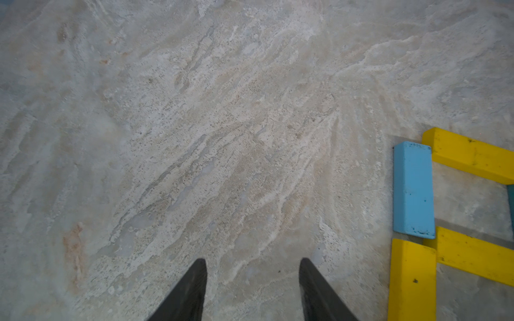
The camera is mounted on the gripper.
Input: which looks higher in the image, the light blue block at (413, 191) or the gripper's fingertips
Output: the light blue block at (413, 191)
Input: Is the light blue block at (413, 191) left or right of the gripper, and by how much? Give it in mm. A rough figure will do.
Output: right 155 millimetres
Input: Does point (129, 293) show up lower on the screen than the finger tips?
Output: yes
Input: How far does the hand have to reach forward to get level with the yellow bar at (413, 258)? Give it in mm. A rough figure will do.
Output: 45 millimetres
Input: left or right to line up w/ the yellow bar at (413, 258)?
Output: right
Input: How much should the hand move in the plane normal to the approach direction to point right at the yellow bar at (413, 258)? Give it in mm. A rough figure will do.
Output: right 143 millimetres and down 55 millimetres
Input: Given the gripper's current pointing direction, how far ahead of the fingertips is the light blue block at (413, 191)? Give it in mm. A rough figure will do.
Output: 82 millimetres
